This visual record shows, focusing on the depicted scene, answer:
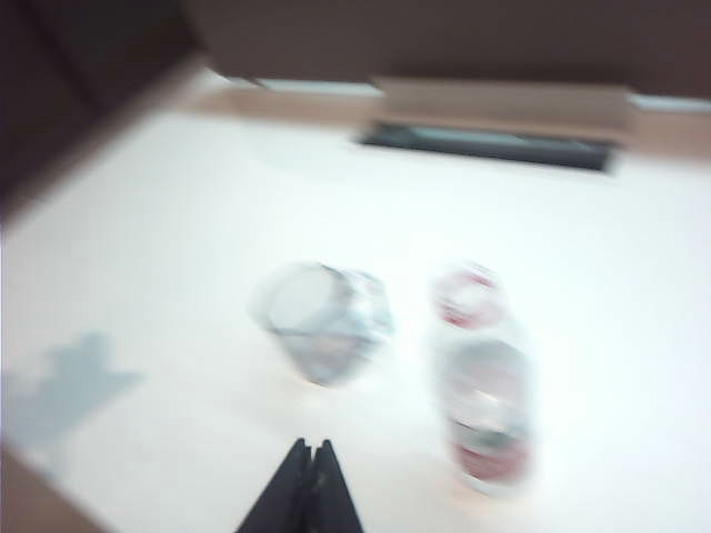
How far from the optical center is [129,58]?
103.2 cm

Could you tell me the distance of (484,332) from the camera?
267mm

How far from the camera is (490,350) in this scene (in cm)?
27.0

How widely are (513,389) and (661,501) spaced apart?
176 mm

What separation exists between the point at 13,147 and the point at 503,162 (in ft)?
2.81

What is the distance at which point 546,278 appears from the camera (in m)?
0.51

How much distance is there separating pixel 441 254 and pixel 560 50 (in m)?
0.31

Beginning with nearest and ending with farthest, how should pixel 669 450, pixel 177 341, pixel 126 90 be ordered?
pixel 669 450 < pixel 177 341 < pixel 126 90

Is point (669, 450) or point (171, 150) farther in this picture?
point (171, 150)

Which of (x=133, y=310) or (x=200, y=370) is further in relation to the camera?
(x=133, y=310)

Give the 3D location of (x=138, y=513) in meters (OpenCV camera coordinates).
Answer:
(-0.198, 0.221, 0.450)

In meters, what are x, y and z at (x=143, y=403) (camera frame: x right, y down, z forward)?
(-0.229, 0.146, 0.533)

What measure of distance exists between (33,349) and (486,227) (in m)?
0.58

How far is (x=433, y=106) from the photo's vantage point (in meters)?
0.76

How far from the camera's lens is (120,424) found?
0.52 m

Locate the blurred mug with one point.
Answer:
(322, 314)

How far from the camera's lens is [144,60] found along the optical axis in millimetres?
1057

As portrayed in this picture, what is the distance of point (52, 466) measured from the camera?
509 millimetres
